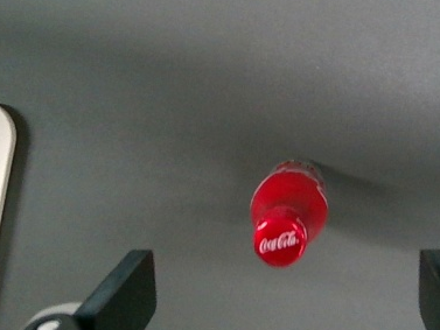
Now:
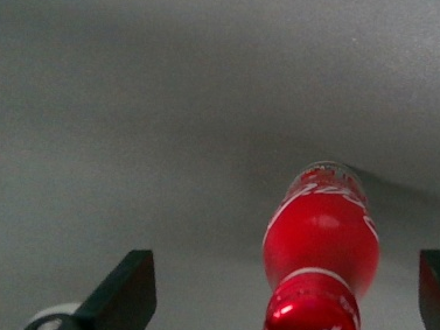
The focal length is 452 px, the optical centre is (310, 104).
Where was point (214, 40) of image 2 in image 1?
[213, 66]
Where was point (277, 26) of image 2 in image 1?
[260, 56]
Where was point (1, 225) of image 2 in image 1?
[43, 207]
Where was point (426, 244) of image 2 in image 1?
[370, 220]
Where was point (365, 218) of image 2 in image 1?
[317, 186]
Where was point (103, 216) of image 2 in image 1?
[124, 199]
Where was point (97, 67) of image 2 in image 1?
[123, 85]
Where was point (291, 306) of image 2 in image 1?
[268, 221]
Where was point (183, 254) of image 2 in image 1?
[186, 229]
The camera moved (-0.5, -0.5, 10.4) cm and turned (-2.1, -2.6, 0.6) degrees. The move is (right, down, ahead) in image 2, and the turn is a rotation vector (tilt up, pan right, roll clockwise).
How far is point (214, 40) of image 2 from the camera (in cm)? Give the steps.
Match in image 1: (213, 66)
Lens distortion: small
Without the rotation = (213, 66) rotated by (2.1, 2.6, -0.6) degrees = (233, 51)
Parallax in x = 233 - 214 = 19 px
Pixels from centre = 233 - 310 = -77 px
Depth = (focal length * move right - pixels from centre * move ahead) / parallax = (452 * (-0.5) - (-77) * 10.4) / 19 = (-226 - (-800.8)) / 19 = 574.8 / 19 = 30.3 cm
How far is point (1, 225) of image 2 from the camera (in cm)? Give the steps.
Match in image 1: (43, 207)
Lens distortion: small
Without the rotation = (43, 207) rotated by (2.1, 2.6, -0.6) degrees = (73, 190)
Parallax in x = 73 - 1 = 72 px
Pixels from centre = 73 - 310 = -237 px
Depth = (focal length * move right - pixels from centre * move ahead) / parallax = (452 * (-0.5) - (-237) * 10.4) / 72 = (-226 - (-2464.8)) / 72 = 2238.8 / 72 = 31.1 cm
